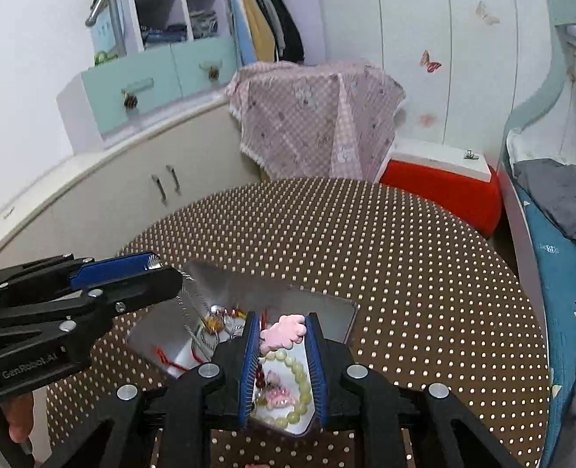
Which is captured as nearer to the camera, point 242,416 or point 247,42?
point 242,416

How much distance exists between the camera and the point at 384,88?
1104 millimetres

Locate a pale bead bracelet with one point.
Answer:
(302, 388)

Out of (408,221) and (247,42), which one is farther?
(247,42)

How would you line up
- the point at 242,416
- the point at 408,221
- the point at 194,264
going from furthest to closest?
1. the point at 408,221
2. the point at 194,264
3. the point at 242,416

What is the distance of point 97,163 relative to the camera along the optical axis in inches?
23.97

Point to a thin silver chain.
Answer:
[199,342]

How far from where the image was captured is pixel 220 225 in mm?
368

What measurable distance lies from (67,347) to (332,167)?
0.95 metres

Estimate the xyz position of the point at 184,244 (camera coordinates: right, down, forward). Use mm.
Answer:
(-140, 13, 348)

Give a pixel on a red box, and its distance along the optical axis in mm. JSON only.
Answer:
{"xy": [441, 183], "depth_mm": 1176}

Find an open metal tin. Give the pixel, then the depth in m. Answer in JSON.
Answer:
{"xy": [347, 313], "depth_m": 0.172}

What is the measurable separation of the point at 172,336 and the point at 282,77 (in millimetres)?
979

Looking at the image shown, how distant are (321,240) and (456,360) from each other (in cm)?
20.3

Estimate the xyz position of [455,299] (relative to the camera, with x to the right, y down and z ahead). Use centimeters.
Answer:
(17.0, 6.3, 22.7)

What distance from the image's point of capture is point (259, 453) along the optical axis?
0.14 metres

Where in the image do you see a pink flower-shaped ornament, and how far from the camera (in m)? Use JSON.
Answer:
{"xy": [284, 333], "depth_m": 0.114}

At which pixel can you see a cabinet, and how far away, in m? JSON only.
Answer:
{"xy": [105, 196], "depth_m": 0.651}

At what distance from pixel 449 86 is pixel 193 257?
1.55 meters

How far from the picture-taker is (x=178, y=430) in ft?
0.15

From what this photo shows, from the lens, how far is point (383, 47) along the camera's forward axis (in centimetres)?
117.4

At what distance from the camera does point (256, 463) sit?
0.456 ft

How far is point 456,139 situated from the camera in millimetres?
1283
